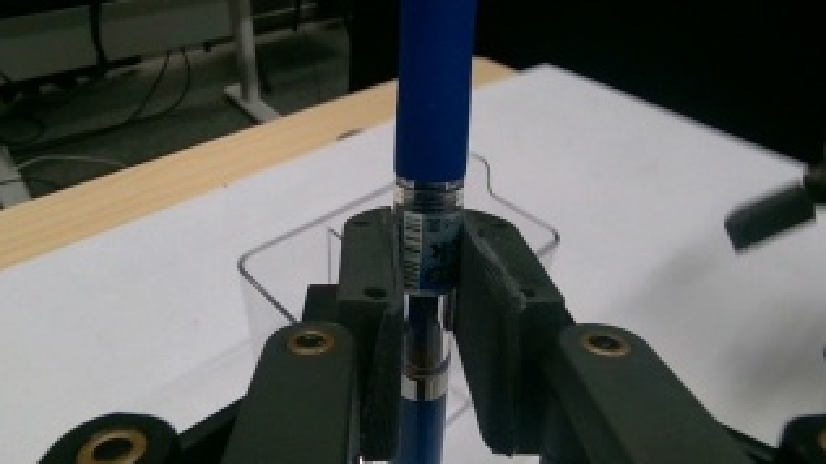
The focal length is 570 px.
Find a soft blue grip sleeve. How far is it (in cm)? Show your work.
Location: (433, 155)
Opposite edges: (399, 59), (469, 61)
Apparent size = √((469 - 399)² + (61 - 59)²) = 70 px
Real size ≈ 1.0 cm
Distance from the camera = focal length × real size / apparent size = 570 × 1.0 / 70 = 8.1 cm
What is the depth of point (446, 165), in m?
0.090
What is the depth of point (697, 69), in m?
0.866
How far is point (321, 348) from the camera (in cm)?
7.1
